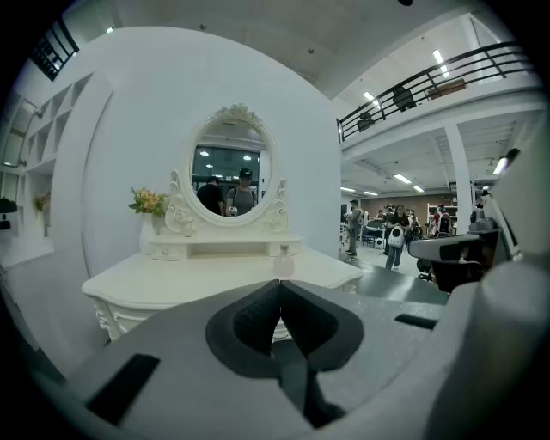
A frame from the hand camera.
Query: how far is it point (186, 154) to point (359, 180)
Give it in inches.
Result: Roughly 180.3 inches
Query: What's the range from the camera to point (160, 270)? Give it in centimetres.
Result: Roughly 35.5 centimetres
